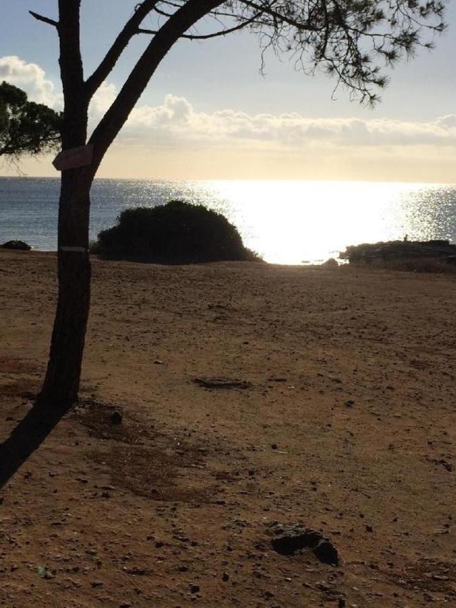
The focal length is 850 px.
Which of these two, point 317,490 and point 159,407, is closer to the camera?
point 317,490

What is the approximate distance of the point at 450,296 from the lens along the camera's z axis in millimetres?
16421

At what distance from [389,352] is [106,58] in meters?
5.73

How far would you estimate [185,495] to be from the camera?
19.1 feet

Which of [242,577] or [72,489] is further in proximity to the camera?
[72,489]

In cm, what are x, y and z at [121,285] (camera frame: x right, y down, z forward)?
(-205, -35, 1631)

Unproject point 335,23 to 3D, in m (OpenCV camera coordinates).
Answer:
(1.09, -2.82, 8.43)

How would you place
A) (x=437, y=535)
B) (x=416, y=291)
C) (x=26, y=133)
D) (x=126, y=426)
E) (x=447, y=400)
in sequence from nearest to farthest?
1. (x=437, y=535)
2. (x=126, y=426)
3. (x=447, y=400)
4. (x=416, y=291)
5. (x=26, y=133)

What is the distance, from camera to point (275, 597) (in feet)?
15.0

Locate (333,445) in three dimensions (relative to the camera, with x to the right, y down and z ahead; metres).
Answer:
(0.85, 1.14, 7.22)

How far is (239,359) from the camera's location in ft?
33.5

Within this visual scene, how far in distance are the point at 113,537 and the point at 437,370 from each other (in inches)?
247

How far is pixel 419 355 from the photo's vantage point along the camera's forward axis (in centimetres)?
1118

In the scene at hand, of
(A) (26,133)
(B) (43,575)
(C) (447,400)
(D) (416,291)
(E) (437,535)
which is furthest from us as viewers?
(A) (26,133)

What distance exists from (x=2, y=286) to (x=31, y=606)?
11.5 meters

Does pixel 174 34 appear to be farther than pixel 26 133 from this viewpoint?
No

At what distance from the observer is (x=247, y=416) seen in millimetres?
7847

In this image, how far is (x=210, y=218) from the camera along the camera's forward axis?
2850cm

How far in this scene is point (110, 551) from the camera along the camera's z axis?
4.87 meters

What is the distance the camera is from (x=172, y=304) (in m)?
14.2

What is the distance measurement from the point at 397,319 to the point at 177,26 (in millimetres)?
7649

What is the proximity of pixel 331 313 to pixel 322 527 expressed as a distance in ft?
27.8

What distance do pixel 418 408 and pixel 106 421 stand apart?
10.5 feet
